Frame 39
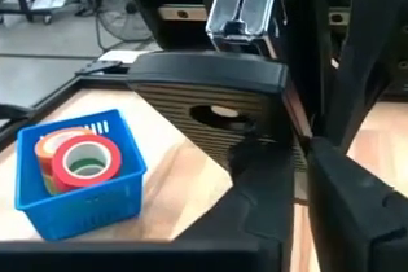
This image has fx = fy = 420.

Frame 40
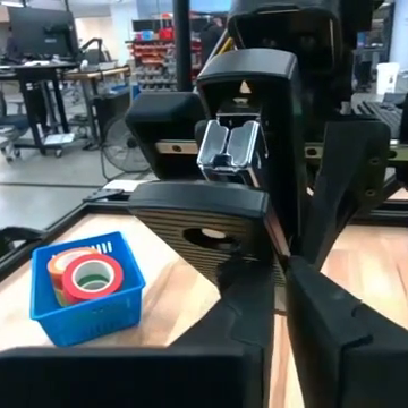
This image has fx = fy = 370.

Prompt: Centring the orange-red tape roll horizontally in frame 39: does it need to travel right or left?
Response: Right

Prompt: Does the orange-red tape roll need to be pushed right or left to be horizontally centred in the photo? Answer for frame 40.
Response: Right

